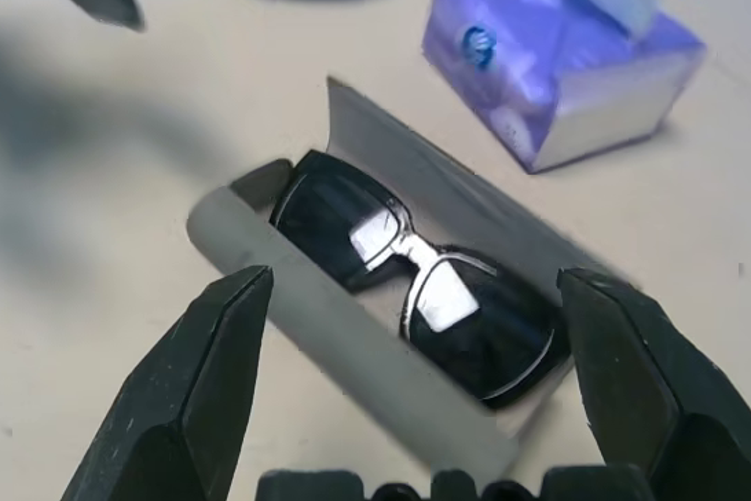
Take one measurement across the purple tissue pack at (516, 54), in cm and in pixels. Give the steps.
Real span: about 14.6 cm
Opposite edges: (430, 13), (660, 124)
Apparent span = sqrt((660 - 430)^2 + (124 - 13)^2) = 255 px
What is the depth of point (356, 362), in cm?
19.2
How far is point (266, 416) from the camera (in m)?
0.193
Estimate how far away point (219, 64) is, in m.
0.310
